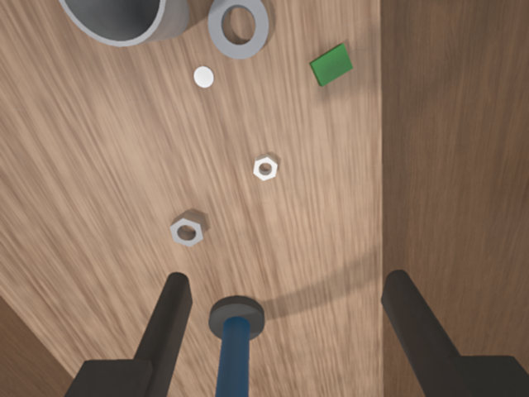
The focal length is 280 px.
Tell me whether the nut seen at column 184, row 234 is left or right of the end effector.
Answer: Left
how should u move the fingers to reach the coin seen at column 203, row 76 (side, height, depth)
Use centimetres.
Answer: Left by 7.3 cm, up by 7.3 cm and forward by 22.4 cm
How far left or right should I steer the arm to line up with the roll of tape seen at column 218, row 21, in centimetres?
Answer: Left by 5.1 cm
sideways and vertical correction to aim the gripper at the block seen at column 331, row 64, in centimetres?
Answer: Right by 5.7 cm and up by 8.4 cm
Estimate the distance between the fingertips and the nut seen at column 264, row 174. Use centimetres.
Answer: 22.1 cm
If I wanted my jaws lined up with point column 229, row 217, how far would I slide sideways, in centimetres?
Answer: Left by 5.6 cm
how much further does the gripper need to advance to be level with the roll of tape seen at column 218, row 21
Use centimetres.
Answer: 20.8 cm
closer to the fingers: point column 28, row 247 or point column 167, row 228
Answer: Point column 167, row 228
